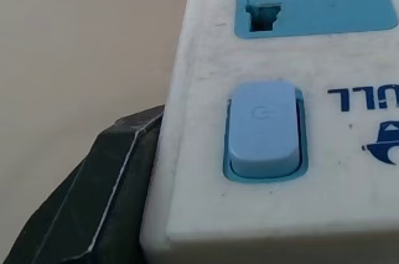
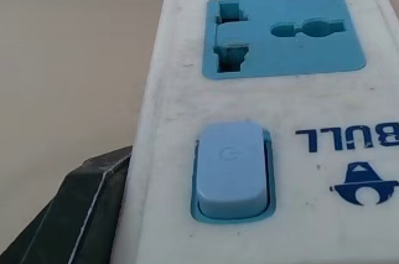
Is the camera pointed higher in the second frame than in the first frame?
yes
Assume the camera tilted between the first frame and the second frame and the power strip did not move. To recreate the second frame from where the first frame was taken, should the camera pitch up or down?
up
